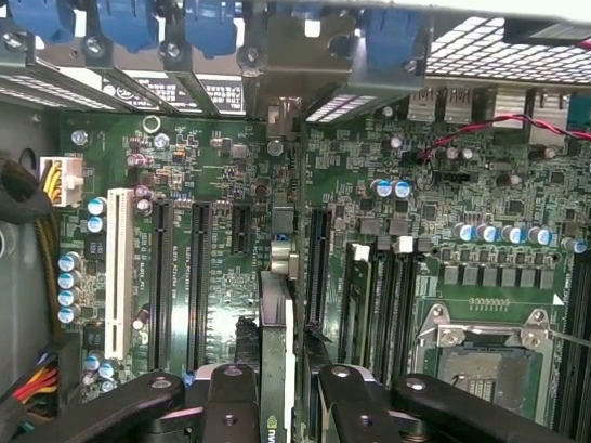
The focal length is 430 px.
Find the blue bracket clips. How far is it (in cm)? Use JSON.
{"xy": [130, 17], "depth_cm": 9.5}
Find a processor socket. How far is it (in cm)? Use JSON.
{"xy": [481, 348], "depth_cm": 22.9}
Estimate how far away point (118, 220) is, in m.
0.211
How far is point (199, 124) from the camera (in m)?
0.219
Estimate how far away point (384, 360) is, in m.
0.231
